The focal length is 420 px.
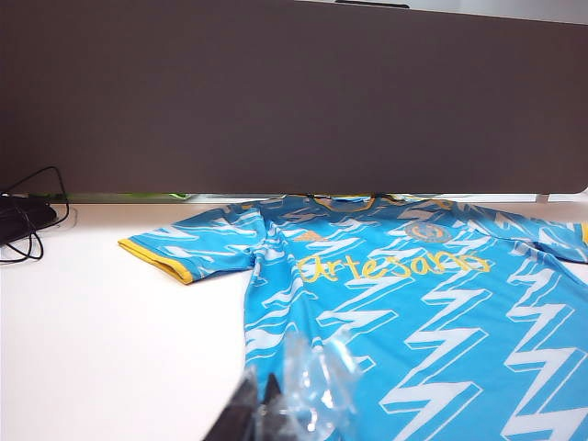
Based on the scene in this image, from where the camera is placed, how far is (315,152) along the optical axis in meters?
0.741

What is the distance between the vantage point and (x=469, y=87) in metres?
0.734

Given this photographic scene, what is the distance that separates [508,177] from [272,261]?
54.5 cm

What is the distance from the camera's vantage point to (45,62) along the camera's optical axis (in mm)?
600

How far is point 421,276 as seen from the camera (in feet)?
1.815

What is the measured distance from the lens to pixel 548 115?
0.786 metres

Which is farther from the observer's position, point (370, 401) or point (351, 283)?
point (351, 283)

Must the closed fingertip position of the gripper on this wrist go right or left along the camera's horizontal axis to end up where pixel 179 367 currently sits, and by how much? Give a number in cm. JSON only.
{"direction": "left", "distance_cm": 9.9}

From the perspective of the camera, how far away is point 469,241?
67.1 centimetres

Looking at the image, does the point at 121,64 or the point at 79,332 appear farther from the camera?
the point at 121,64

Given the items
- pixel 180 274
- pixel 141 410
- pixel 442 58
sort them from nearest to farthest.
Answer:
pixel 141 410, pixel 180 274, pixel 442 58

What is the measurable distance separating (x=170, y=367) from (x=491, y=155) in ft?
2.279

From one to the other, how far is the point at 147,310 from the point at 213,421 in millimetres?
173

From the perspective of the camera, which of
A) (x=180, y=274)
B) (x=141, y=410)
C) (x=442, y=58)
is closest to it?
(x=141, y=410)

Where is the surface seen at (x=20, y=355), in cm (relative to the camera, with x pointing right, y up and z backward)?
(-25.2, -12.0, -37.5)

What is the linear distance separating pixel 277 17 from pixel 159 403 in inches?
21.25

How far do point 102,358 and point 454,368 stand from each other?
321 millimetres

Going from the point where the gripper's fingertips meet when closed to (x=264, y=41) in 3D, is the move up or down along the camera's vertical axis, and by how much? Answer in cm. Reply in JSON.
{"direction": "up", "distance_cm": 31.2}

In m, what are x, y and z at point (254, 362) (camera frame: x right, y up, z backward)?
(-0.043, -0.128, -0.380)

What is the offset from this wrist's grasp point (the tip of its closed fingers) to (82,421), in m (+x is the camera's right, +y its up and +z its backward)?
(-0.155, -0.112, -0.219)

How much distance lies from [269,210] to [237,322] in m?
0.320

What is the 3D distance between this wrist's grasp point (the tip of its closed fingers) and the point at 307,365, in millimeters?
288

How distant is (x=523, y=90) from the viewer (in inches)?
29.71

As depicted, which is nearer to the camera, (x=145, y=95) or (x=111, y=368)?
(x=111, y=368)

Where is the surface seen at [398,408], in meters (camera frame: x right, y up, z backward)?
(0.078, -0.152, -0.340)

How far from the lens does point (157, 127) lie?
670mm

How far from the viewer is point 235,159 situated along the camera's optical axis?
720 millimetres
